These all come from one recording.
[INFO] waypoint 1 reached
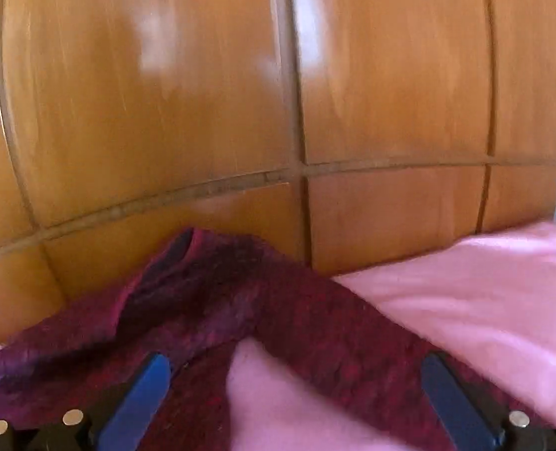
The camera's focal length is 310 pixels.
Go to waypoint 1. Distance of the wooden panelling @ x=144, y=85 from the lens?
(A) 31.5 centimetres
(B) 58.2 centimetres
(A) 31.5 centimetres
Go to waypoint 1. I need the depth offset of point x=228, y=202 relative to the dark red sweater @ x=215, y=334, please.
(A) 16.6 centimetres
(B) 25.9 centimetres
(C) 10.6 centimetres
(C) 10.6 centimetres
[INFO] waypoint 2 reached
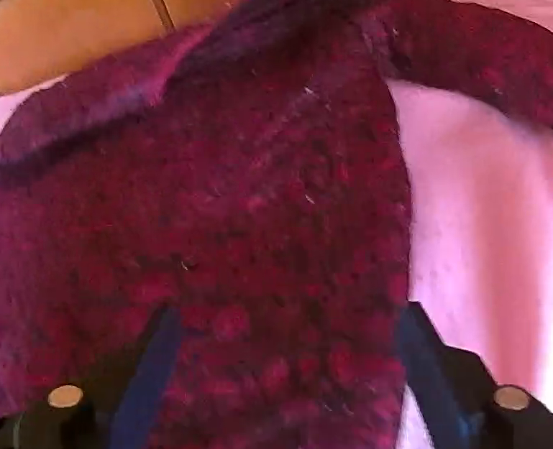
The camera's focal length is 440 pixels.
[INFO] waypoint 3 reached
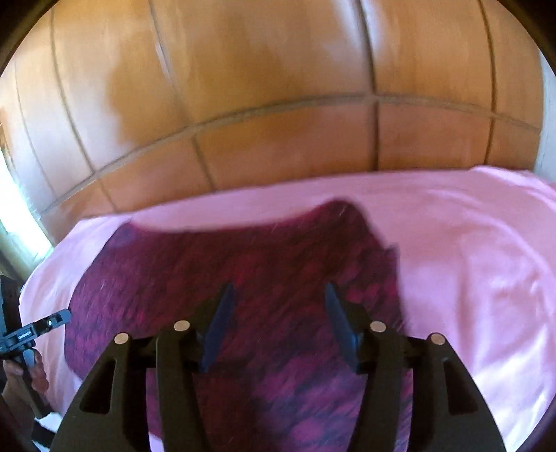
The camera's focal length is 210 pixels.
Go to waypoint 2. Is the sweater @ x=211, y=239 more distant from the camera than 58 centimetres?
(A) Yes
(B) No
(B) No
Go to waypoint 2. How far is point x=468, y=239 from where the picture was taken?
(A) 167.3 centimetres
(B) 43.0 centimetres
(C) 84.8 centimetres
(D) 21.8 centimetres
(D) 21.8 centimetres
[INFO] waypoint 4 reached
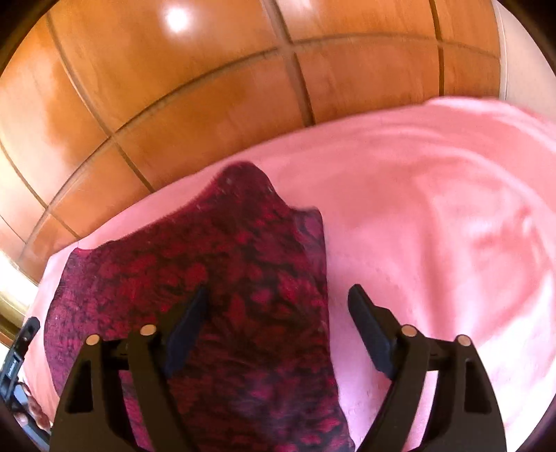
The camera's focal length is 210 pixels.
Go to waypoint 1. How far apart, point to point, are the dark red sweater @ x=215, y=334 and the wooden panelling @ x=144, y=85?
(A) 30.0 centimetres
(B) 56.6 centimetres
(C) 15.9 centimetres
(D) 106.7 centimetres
(A) 30.0 centimetres
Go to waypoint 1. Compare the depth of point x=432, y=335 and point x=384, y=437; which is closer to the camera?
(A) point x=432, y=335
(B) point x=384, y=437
(B) point x=384, y=437
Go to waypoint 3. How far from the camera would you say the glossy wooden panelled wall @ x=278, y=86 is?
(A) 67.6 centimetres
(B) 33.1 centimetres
(B) 33.1 centimetres
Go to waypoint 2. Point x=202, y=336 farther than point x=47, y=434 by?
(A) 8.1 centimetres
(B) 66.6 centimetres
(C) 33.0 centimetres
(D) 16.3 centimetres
(D) 16.3 centimetres
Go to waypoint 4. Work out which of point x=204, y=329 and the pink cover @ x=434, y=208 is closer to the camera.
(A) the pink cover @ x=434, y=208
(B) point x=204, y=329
(B) point x=204, y=329
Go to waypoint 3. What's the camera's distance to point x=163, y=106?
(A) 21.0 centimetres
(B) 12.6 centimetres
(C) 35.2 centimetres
(C) 35.2 centimetres
